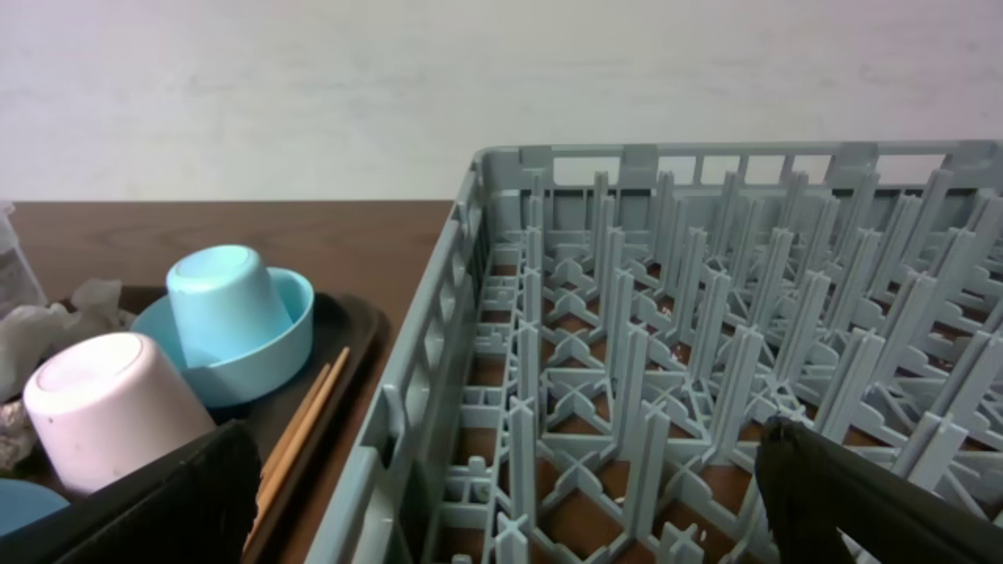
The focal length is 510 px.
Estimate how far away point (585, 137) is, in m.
0.548
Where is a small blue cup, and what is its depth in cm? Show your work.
Pixel: (231, 315)
Endpoints: (203, 249), (242, 353)
Apparent size = √((242 − 203)² + (353 − 249)²) = 111 px
Physical size ≈ 7.2 cm
Depth = focal length × physical size ÷ apparent size = 510 × 7.2 ÷ 111 = 33.1 cm
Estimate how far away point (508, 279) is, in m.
0.430
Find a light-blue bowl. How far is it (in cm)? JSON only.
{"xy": [231, 383], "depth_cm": 32.3}
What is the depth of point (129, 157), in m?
0.620
